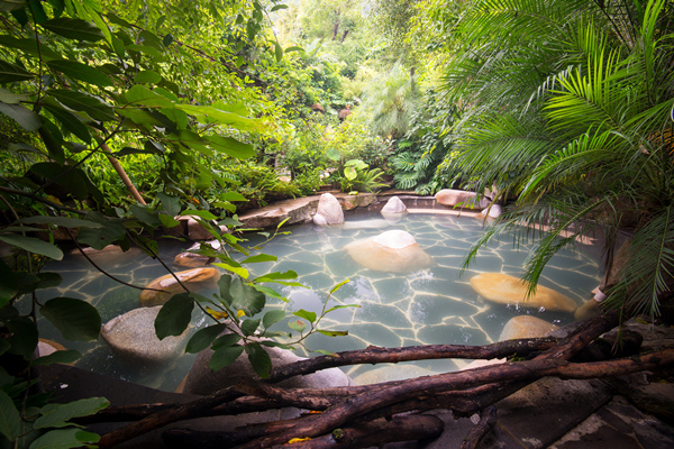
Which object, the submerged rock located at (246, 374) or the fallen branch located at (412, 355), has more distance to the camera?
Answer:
The submerged rock
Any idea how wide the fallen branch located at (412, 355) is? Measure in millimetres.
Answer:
~56 millimetres
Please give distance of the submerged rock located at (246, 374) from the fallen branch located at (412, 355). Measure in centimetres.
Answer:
~84.8 centimetres
